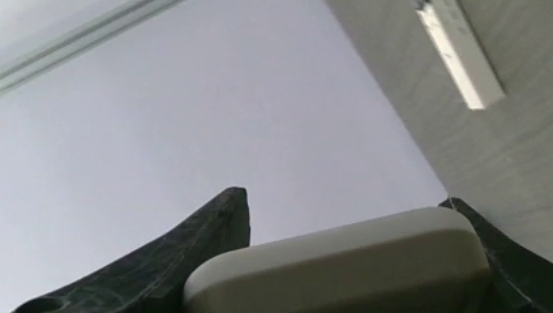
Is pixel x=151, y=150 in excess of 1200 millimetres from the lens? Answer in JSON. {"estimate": false}
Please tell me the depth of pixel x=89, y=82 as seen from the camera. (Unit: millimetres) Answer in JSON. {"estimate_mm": 924}
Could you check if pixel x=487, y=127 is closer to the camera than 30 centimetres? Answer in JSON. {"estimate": false}
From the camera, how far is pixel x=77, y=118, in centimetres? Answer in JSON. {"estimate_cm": 91.5}
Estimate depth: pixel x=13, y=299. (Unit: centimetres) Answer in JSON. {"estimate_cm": 87.7}
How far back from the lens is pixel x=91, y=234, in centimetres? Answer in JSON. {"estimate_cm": 88.5}
